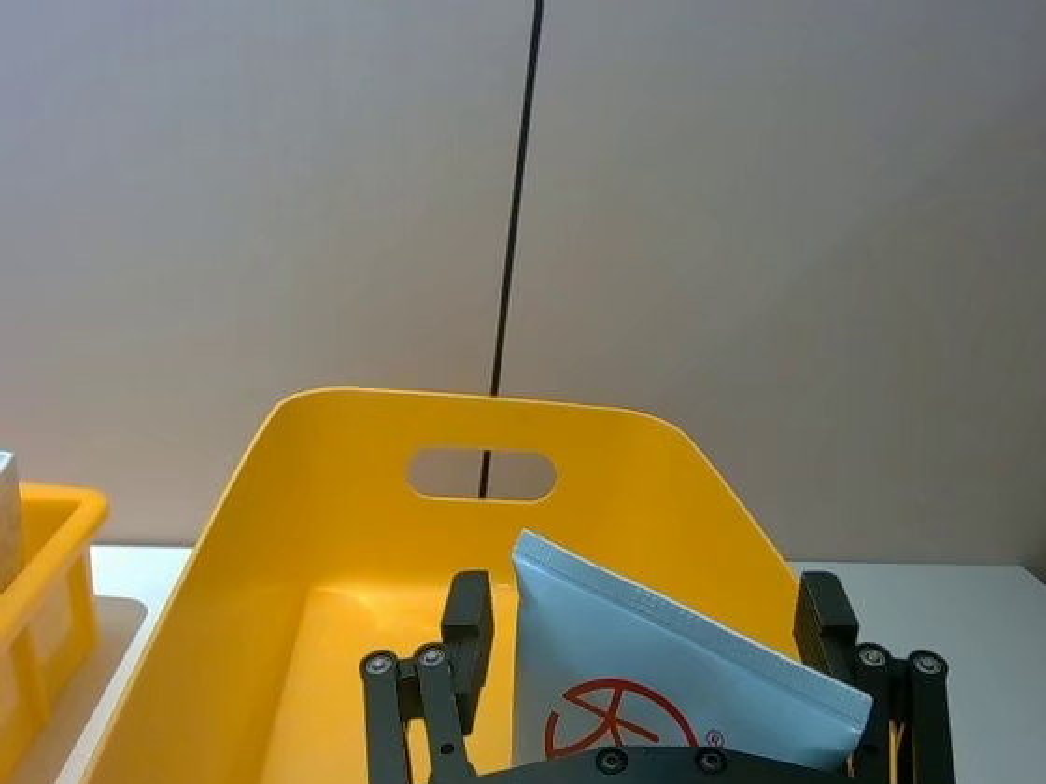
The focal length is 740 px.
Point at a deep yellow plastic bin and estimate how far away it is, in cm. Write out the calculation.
Location: (47, 605)
Edges: (39, 729), (58, 486)
Span in the image = √((58 - 39)² + (729 - 486)²) = 244 px
Real span ≈ 10.1 cm
Distance from the camera = focal length · real span / span in the image = 740 · 10.1 / 244 = 30.6 cm
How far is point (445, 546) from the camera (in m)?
0.41
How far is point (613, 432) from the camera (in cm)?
39.9
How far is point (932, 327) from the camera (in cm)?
45.1
